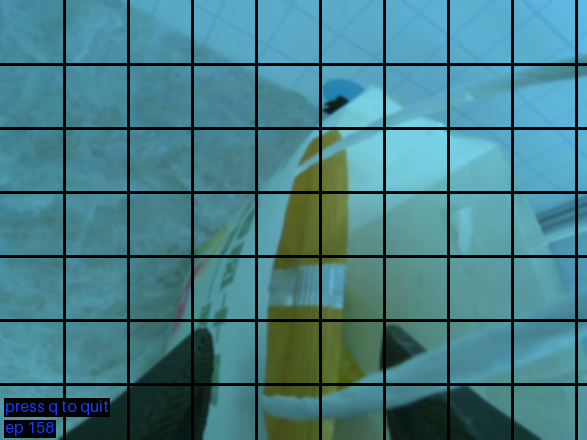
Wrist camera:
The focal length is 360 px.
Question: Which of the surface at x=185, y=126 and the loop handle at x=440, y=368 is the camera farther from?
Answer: The surface at x=185, y=126, it's more distant.

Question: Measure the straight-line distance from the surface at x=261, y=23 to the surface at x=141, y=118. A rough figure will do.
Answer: 9in or so.

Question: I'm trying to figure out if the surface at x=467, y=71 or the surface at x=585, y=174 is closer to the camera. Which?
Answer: Going with the surface at x=467, y=71.

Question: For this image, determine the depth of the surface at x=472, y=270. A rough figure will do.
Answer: I'd say 9in.

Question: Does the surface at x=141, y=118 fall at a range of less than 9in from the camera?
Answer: no

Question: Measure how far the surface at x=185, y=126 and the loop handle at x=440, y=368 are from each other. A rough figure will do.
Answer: approx 16in

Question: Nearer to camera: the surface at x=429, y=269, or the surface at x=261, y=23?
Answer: Closer: the surface at x=429, y=269

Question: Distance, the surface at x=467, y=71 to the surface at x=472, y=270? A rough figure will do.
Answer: Close to 17in.

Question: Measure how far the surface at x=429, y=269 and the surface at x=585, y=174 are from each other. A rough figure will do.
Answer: Estimated: 29in.

